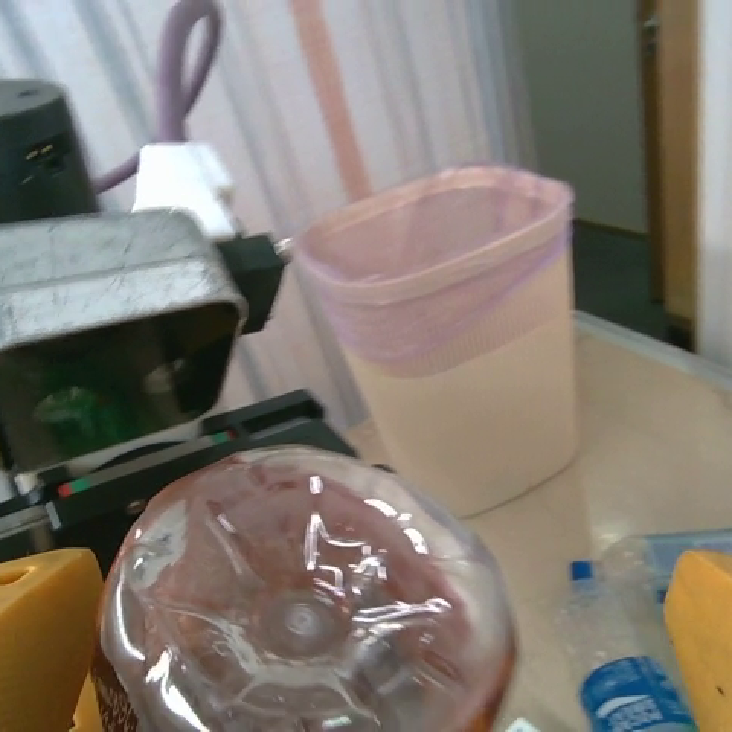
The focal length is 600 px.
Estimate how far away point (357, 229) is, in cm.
68.4
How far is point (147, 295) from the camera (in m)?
0.097
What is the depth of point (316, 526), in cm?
8.8
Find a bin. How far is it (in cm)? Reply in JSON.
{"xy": [441, 281], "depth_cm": 47.8}
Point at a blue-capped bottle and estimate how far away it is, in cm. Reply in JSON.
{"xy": [629, 694], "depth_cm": 39.9}
